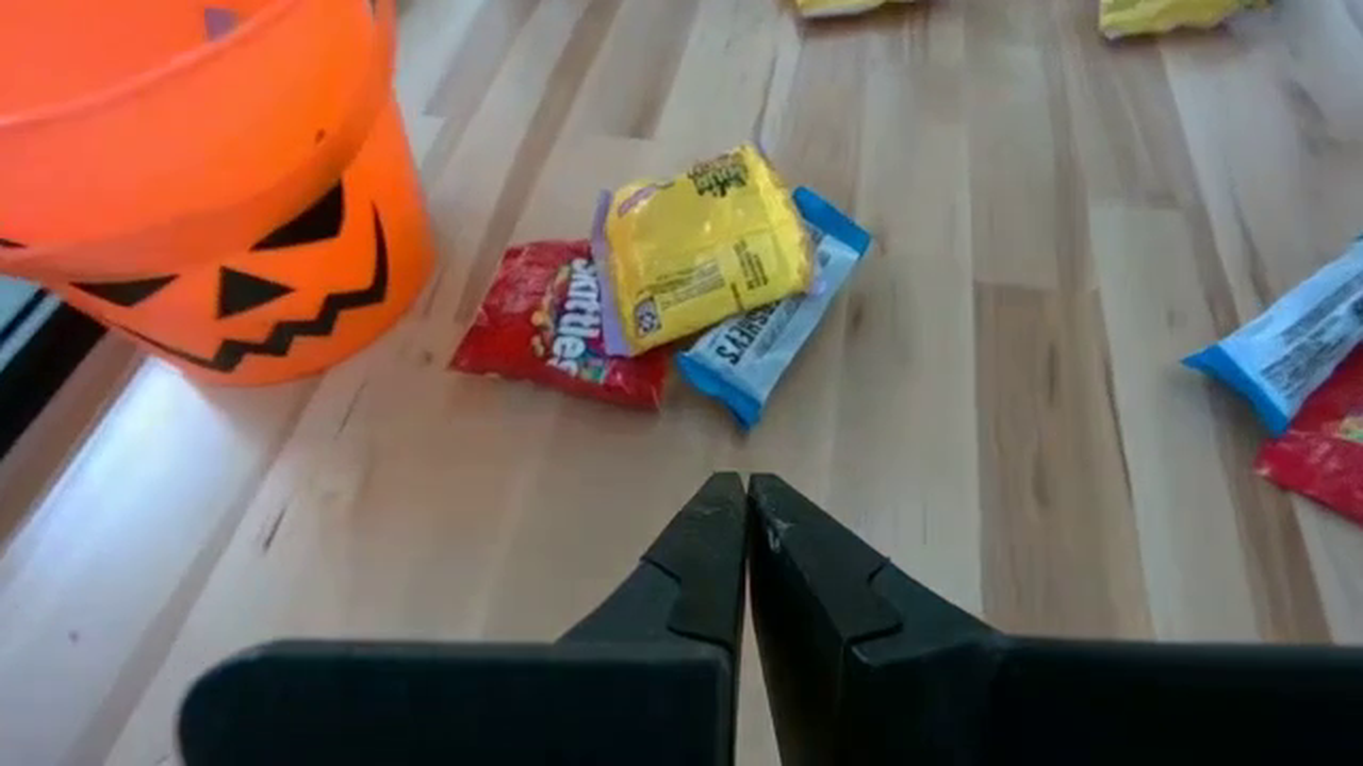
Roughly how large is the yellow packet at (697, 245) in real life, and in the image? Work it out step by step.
Physical size: about 7.2 cm
Opposite edges: (601, 281), (795, 209)
Apparent size = sqrt((795 - 601)^2 + (281 - 209)^2) = 207 px
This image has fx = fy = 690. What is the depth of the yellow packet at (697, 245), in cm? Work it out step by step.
Depth = focal length * physical size / apparent size = 690 * 7.2 / 207 = 24.0 cm
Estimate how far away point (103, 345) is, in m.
0.257
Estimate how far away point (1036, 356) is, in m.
0.231
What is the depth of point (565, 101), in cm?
32.4
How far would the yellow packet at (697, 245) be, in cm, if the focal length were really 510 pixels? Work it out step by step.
Depth = focal length * physical size / apparent size = 510 * 7.2 / 207 = 17.7 cm
